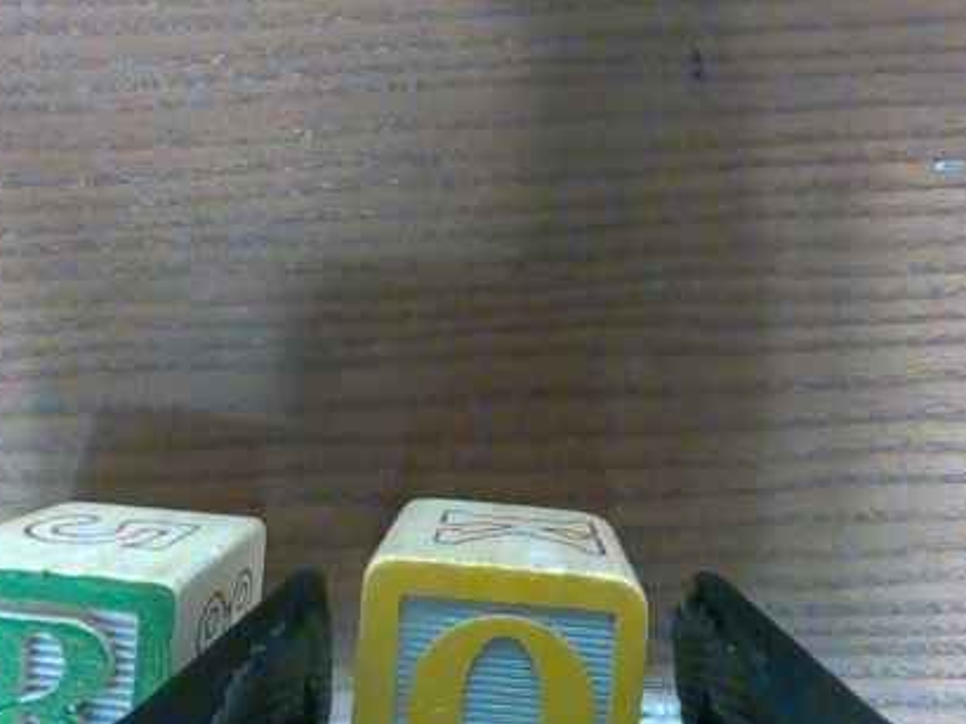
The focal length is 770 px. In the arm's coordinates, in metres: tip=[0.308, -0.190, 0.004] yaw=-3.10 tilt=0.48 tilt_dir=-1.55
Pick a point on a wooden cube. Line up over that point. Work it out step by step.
Wooden cube: at (505, 616)
Going straight down, the gripper lands at: (489, 618)
Gap right in the image: about 0.001 m
Gap up in the image: about 0.007 m
Image right, in the arm's axes = (cos(yaw), sin(yaw)) = (cos(-3.10), sin(-3.10)) = (-0.999, -0.042)
Image up, in the arm's axes = (-sin(yaw), cos(yaw)) = (0.042, -0.999)
Move = gap right * image right + gap up * image up = 0.001 * (-0.999, -0.042) + 0.007 * (0.042, -0.999) = (-0.001, -0.007) m
Goal = tip + move = (0.308, -0.190) + (-0.001, -0.007) = (0.307, -0.197) m
Length of the move = sqrt((-0.001)^2 + (-0.007)^2) = 0.007 m
Lined up already (within 0.02 m)? 0.007 < 0.02, so yes
